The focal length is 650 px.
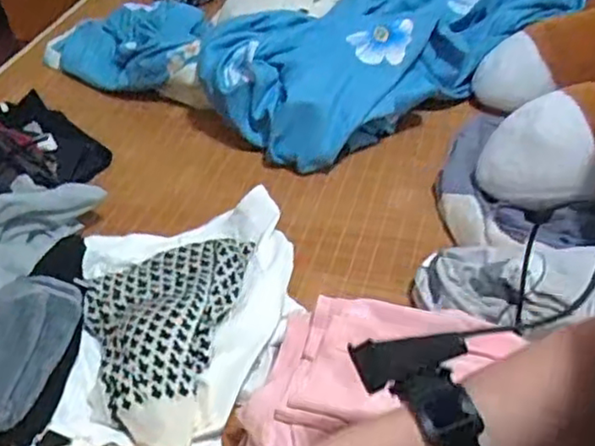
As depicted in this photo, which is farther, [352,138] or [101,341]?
[352,138]

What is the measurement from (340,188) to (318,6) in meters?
0.466

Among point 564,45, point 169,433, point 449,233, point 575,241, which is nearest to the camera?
point 169,433

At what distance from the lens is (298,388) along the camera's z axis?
59.5 cm

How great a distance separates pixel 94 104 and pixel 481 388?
1007 millimetres

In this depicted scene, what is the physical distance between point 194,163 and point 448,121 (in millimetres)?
435

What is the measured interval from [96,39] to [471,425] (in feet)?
3.795

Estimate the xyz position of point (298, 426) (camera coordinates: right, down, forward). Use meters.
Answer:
(0.000, 0.177, 0.571)

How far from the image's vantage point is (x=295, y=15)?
3.662 ft

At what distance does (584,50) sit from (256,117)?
560 mm

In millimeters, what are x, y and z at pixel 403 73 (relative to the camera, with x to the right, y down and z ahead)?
(161, -231, 1028)

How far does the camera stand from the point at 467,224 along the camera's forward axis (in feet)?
2.937

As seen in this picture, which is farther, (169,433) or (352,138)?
(352,138)

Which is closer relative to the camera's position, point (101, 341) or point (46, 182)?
point (101, 341)

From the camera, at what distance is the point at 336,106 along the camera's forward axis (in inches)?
38.82

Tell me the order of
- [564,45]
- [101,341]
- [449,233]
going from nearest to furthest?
1. [101,341]
2. [449,233]
3. [564,45]

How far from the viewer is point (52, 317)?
68.4cm

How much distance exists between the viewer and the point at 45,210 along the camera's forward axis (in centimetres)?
84.0

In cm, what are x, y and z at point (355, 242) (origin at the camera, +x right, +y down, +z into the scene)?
(7.4, 2.5, 87.0)

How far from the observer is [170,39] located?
115.6 cm

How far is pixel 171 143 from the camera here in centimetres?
108.0

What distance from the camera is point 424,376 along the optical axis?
1.455ft

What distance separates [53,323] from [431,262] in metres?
0.442
